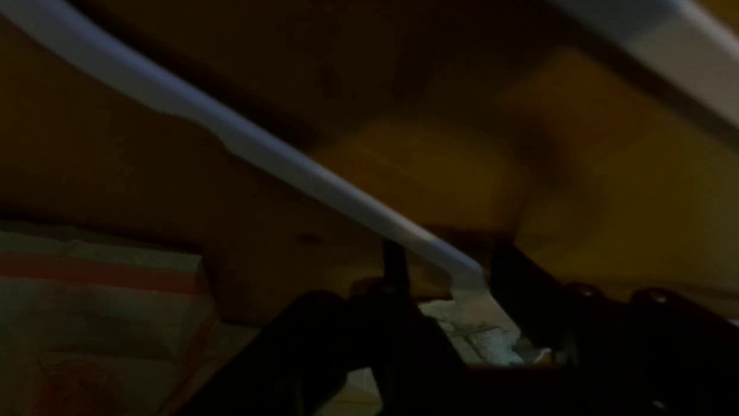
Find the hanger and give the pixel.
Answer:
(324, 177)

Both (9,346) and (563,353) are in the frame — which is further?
(9,346)

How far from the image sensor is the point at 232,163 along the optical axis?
12.9 cm

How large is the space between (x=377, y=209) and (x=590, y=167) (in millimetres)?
62

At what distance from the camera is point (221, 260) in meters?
0.19

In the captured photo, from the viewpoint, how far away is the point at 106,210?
0.515 feet

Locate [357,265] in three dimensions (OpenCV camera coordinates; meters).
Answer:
(-0.005, 0.025, 0.190)

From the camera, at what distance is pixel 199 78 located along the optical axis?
99 millimetres

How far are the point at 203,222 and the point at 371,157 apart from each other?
0.08m

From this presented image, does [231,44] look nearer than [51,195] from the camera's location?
Yes

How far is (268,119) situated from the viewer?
108 millimetres

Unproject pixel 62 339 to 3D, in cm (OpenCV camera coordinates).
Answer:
(-10.4, 4.4, 14.9)

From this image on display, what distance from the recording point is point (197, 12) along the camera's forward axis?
8.5 centimetres

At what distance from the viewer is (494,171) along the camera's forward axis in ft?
0.41

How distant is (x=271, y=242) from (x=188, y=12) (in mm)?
102

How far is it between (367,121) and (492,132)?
0.03m

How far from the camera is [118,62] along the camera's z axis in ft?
0.31
